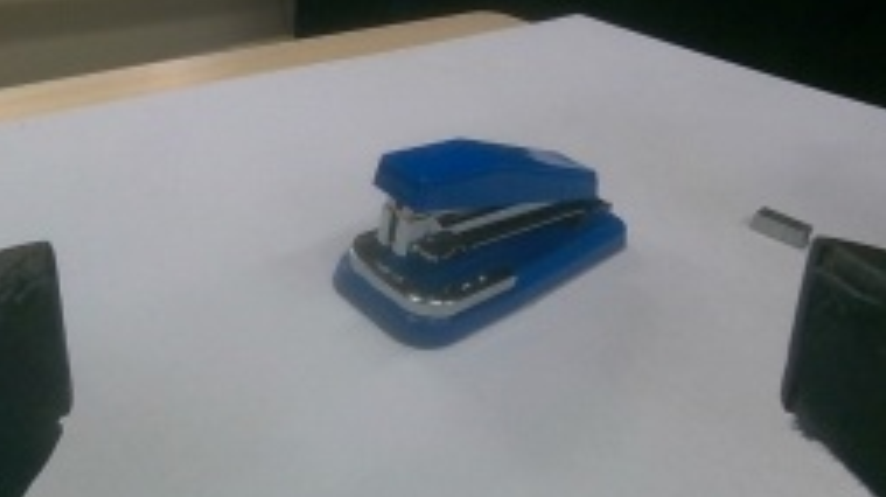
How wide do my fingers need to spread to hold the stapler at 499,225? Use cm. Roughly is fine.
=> 7 centimeters
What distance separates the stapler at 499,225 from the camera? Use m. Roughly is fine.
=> 0.30 meters
